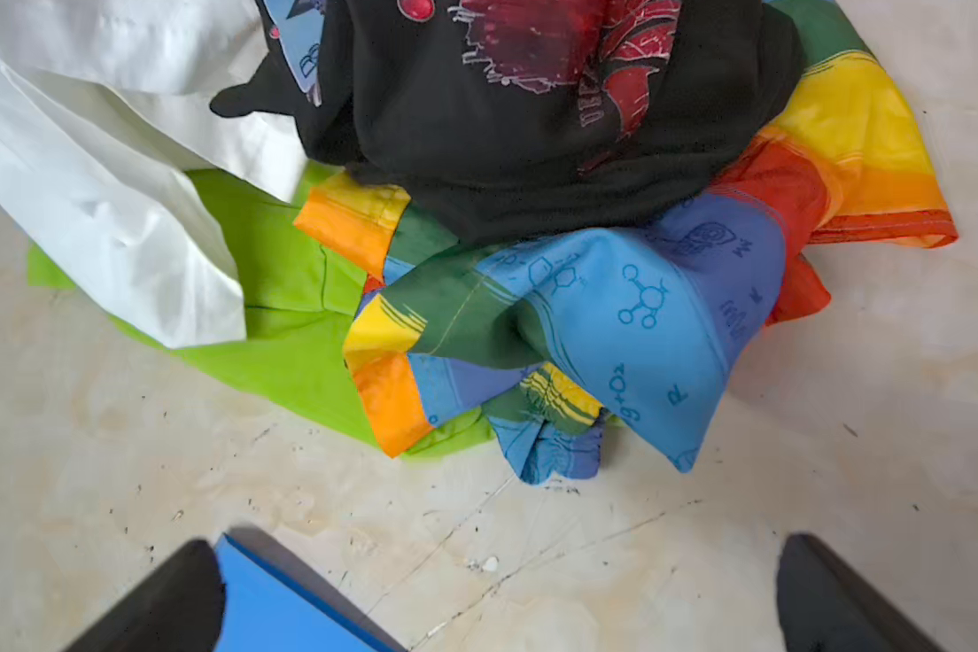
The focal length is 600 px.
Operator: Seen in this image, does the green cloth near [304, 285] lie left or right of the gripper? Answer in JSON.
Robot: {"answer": "left"}
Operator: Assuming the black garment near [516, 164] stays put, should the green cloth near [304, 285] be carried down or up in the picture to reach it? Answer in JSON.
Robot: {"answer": "up"}
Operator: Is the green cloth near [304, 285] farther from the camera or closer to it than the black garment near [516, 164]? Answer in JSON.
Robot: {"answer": "farther"}
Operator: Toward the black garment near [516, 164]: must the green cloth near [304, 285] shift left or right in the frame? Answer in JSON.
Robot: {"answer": "right"}
